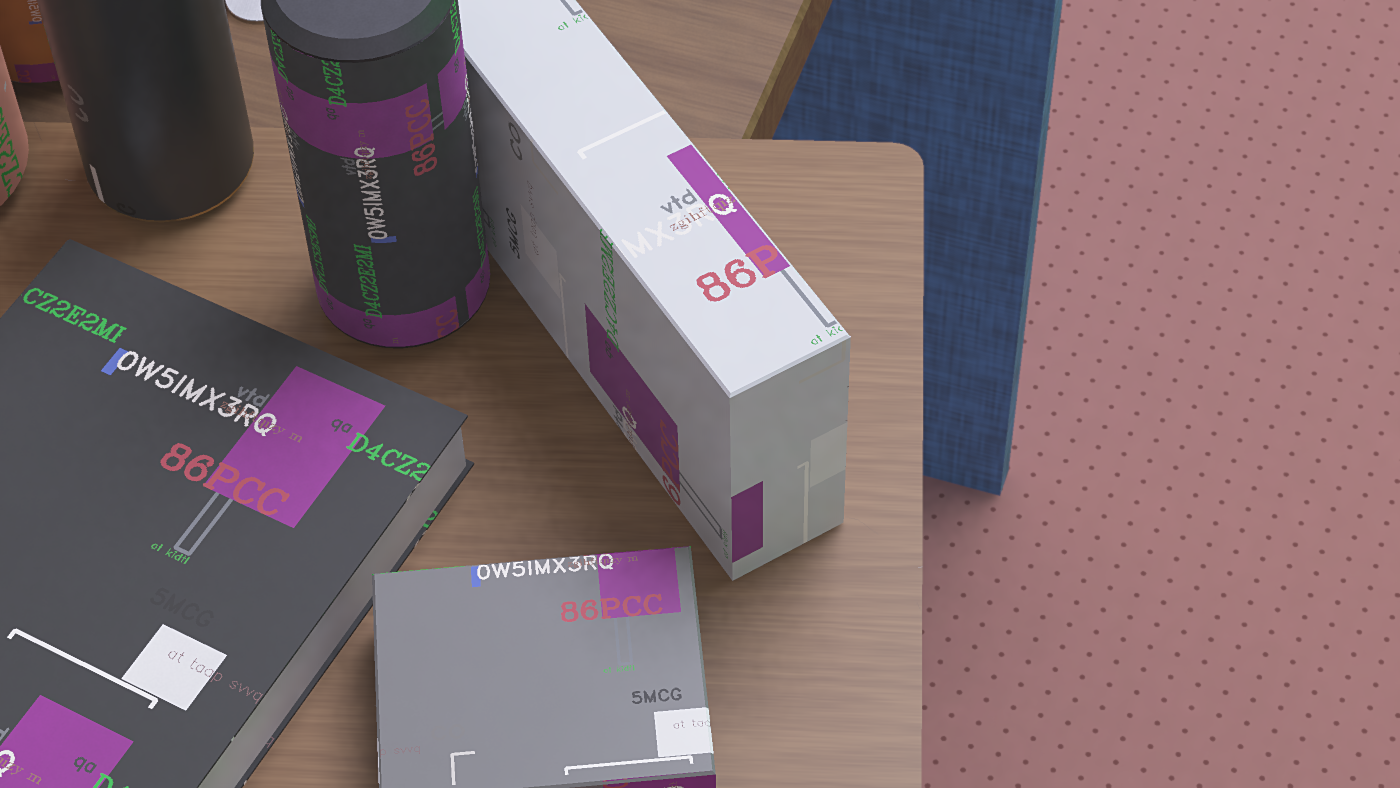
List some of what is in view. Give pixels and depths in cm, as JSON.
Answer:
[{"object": "box", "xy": [657, 283], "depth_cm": 79.5}]

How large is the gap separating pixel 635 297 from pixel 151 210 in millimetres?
191

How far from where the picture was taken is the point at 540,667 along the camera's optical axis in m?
0.796

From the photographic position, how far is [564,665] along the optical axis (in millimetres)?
796

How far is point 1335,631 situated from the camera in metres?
1.793

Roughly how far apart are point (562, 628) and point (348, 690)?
0.219 ft

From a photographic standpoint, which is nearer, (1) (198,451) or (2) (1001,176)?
(1) (198,451)

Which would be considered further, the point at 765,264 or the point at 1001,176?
the point at 1001,176

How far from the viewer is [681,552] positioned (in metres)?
0.817

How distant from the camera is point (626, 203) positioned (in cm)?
81.2

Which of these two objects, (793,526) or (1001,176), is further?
(1001,176)

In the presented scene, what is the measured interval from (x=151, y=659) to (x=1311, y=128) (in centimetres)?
137.9

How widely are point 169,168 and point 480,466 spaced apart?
136 millimetres

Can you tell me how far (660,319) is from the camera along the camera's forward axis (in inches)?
31.29

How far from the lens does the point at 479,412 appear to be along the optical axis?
0.881m

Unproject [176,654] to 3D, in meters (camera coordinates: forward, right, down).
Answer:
(0.803, -0.142, 0.070)

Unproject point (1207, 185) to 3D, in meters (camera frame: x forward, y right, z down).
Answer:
(2.005, 0.342, -0.141)

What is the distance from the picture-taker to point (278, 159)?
941mm
